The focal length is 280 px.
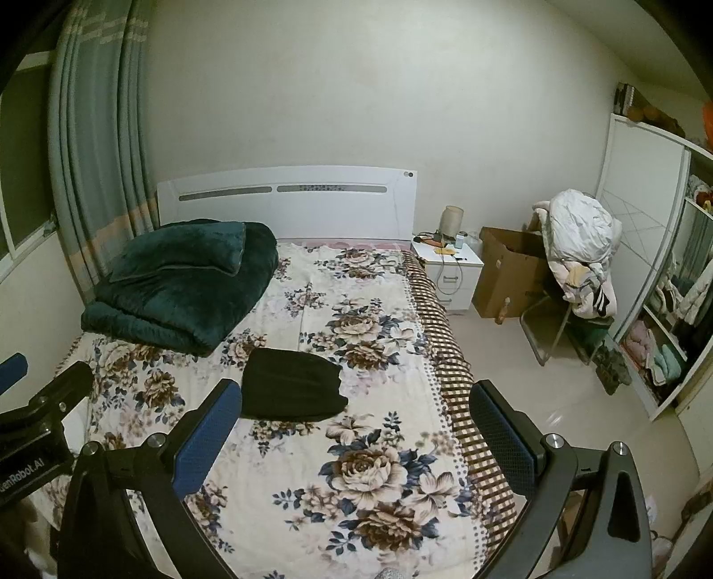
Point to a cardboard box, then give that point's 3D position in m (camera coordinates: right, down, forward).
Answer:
(508, 271), at (1.234, -0.240, 1.994)

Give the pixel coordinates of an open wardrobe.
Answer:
(667, 289)

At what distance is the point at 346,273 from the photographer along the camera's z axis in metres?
1.50

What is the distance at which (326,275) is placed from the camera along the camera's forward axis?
1.47 m

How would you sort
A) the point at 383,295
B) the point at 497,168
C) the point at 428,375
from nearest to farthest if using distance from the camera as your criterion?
1. the point at 428,375
2. the point at 383,295
3. the point at 497,168

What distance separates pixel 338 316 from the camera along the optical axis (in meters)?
1.20

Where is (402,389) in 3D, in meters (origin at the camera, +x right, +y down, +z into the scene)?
(0.160, 0.309, 0.921)

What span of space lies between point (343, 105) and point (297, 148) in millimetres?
439

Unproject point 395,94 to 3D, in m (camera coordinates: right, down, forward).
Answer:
(0.272, -1.437, 1.506)

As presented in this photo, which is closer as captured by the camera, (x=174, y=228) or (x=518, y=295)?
(x=174, y=228)

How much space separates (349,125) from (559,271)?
1838 mm

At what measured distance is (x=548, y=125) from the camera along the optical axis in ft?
5.37

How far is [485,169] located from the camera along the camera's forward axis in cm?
186.6

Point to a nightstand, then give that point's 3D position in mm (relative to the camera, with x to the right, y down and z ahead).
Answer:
[452,271], at (716, -219, 1956)

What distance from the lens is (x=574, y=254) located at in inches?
60.96

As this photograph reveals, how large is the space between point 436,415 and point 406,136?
5.814 feet

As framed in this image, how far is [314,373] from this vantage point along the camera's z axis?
0.91m

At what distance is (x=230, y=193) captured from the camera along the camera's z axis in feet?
5.45

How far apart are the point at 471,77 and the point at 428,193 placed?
106.5 cm

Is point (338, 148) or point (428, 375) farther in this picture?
point (338, 148)
